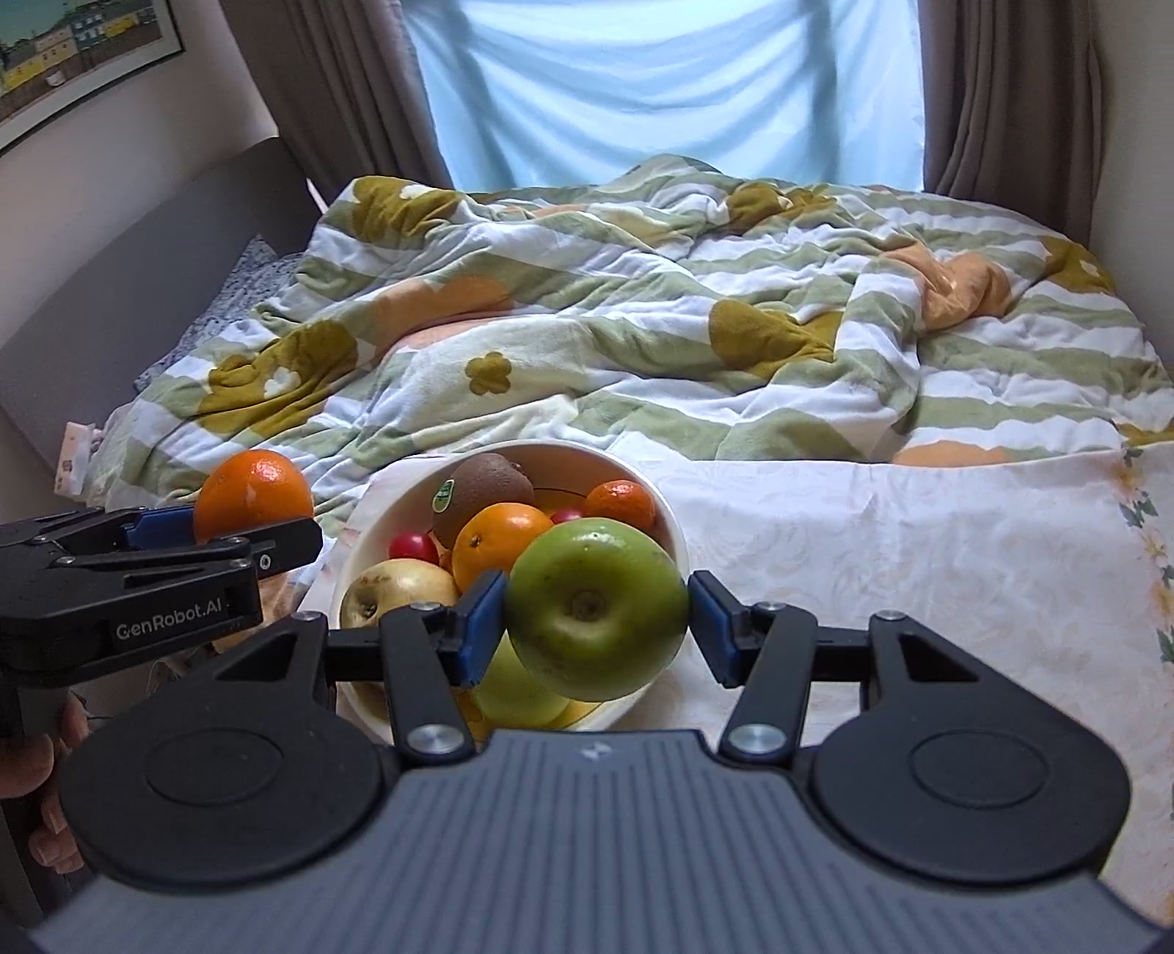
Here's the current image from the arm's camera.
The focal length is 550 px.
The real width of the green apple @ (596, 604) is roughly 1.7in.
The vector from the green apple @ (596, 604) to the orange @ (254, 488) has a length of 5.7in.
Depth-wise, of the green apple @ (596, 604) and the orange @ (254, 488), the nearer is the green apple.
